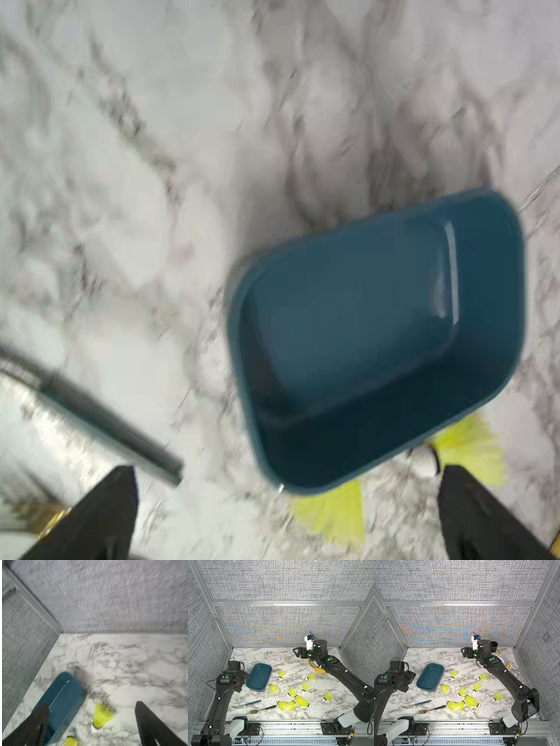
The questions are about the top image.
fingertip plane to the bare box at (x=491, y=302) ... 21.4 cm
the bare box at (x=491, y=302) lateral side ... right
